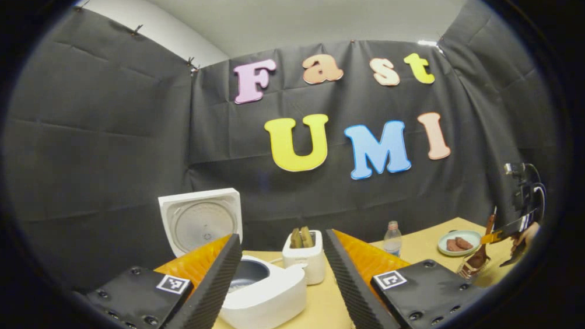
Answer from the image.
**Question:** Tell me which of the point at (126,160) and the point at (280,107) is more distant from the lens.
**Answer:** point at (280,107)

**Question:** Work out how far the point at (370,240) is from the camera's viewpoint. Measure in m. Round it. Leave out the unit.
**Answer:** 0.90

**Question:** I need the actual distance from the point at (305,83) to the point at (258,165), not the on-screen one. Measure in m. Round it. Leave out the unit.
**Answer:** 0.63

